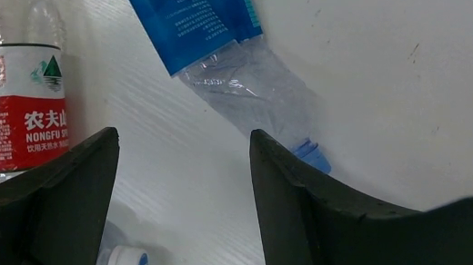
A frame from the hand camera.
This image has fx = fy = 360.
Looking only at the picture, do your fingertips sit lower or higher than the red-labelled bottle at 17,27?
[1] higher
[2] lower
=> 2
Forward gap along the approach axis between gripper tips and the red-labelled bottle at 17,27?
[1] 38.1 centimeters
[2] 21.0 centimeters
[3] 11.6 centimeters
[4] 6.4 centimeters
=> 3
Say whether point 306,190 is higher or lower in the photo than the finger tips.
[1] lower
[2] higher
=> 1
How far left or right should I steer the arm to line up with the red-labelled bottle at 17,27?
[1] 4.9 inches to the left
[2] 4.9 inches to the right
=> 1
